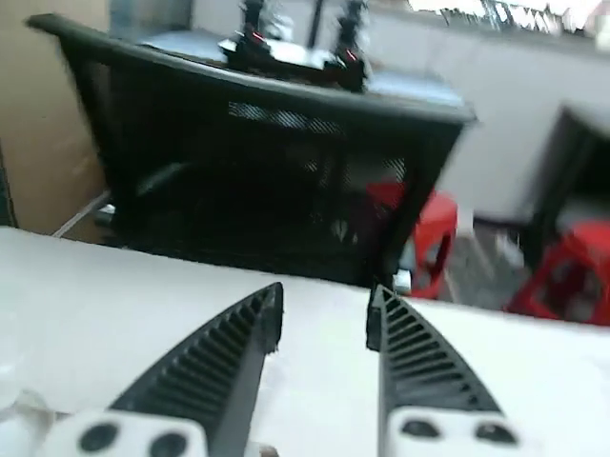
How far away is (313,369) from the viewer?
362 millimetres

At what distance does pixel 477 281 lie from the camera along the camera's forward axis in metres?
2.021

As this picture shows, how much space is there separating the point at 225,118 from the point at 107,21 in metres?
1.109

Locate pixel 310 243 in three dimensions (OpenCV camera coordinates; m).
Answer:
(-0.005, 0.022, 0.658)

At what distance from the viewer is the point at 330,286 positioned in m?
0.468

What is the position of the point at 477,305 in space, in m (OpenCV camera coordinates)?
(0.700, 0.326, 1.847)

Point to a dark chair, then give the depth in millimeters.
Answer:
(268,162), 583 millimeters

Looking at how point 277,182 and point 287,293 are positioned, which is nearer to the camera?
point 287,293

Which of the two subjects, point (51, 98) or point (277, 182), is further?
point (51, 98)

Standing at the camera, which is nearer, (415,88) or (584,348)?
(584,348)

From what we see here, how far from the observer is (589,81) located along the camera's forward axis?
1.942m

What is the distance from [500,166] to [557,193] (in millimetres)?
305

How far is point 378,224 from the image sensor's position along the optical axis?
0.623 m

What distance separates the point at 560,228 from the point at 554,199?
151 mm

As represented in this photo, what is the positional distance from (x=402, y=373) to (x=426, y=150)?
453 millimetres

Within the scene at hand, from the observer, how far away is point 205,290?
422 millimetres

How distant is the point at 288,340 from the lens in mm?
386

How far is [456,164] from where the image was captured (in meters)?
2.175
